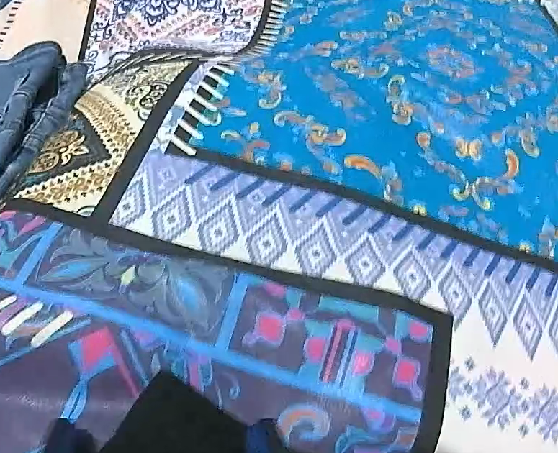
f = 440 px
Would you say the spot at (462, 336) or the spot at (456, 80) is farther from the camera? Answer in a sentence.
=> The farther one is the spot at (456, 80).
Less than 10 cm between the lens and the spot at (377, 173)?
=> no
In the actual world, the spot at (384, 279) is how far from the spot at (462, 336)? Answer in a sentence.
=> They're about 3.4 cm apart.
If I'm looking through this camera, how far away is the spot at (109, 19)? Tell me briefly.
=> 35.6 cm or so.
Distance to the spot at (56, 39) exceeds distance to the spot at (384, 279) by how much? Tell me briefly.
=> Roughly 20.9 cm farther from the camera.
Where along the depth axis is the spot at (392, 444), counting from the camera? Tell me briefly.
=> Close to 11.6 cm.
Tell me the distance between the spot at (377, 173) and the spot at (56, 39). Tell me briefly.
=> 33.5 cm or so.
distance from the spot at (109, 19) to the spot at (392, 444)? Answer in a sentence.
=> The distance is about 39.3 cm.
